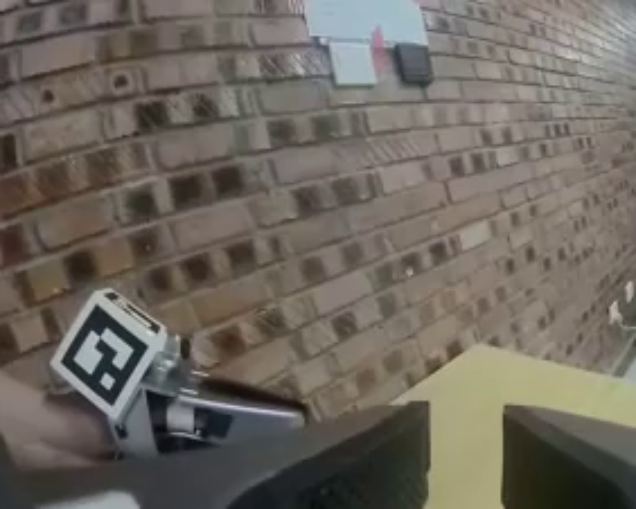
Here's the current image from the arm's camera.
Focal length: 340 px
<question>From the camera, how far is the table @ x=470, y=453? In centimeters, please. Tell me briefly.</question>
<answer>From the viewpoint of this photo, the table @ x=470, y=453 is 45.4 cm away.</answer>
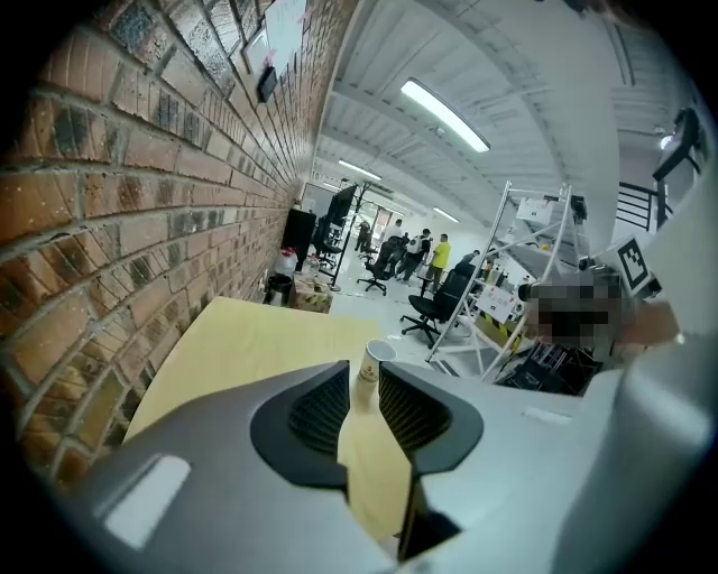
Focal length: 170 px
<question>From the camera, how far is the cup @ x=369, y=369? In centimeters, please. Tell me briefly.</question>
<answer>From the viewpoint of this photo, the cup @ x=369, y=369 is 37.4 cm away.</answer>
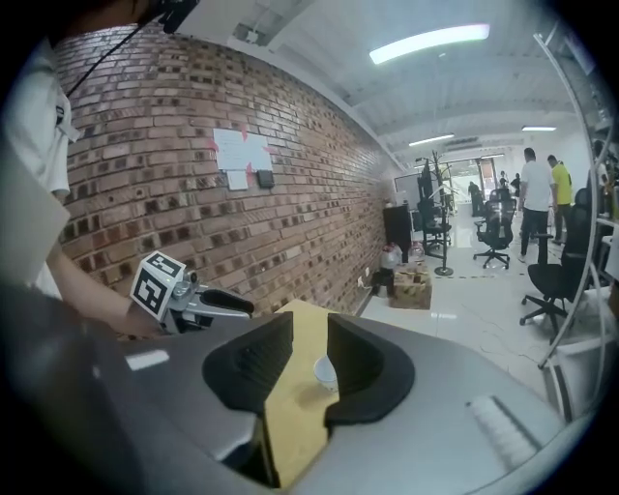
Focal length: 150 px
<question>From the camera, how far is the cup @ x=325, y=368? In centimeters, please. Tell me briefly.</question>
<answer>From the viewpoint of this photo, the cup @ x=325, y=368 is 29.3 cm away.</answer>
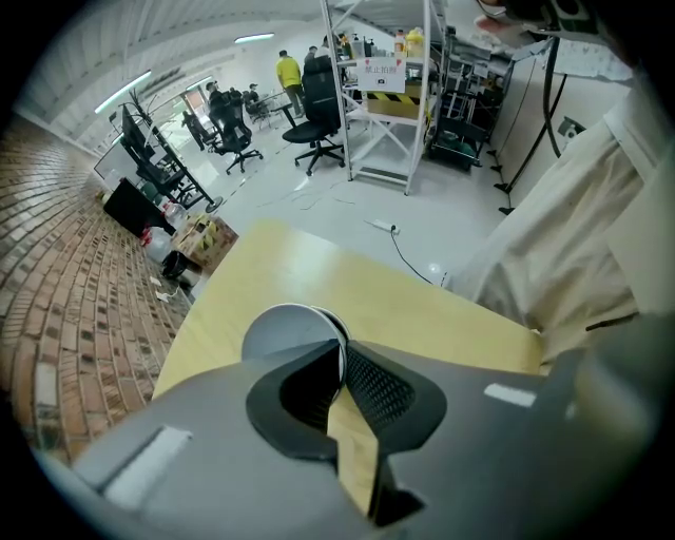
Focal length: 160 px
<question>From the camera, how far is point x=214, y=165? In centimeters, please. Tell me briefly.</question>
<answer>From the viewpoint of this photo, point x=214, y=165 is 235.2 cm away.</answer>
